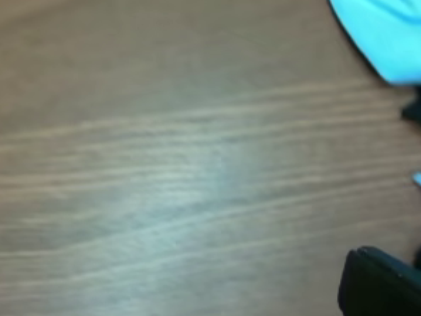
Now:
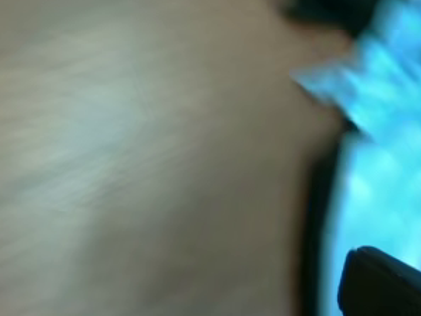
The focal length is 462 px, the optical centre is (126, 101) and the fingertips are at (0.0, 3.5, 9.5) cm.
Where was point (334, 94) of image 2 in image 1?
out of view
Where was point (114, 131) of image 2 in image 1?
[212, 198]
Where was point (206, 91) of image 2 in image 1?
[317, 178]
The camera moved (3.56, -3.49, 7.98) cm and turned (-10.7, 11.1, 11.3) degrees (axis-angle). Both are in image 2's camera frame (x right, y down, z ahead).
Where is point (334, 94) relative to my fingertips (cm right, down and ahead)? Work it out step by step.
Match in image 1: out of view, so can't triangulate
Estimated depth ≈ 27.7 cm
Right of the camera = (x − centre x) × depth ÷ focal length = (334 − 126) × 27.7 ÷ 462 = 12.5 cm
Down from the camera = (y − centre y) × depth ÷ focal length = (94 − 101) × 27.7 ÷ 462 = -0.4 cm
Offset = (right, down, depth) − fingertips = (12.5, -0.4, 27.7) − (0.0, 3.5, 9.5) = (12.5, -3.9, 18.2) cm
Between the fingers? no
